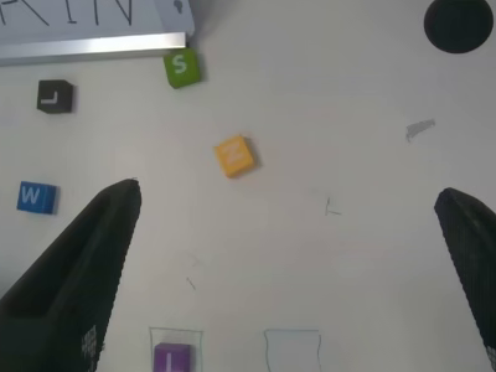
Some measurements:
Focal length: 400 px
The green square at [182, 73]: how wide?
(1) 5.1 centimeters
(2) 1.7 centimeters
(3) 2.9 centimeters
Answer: (3) 2.9 centimeters
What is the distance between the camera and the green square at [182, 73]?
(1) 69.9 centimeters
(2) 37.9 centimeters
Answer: (2) 37.9 centimeters
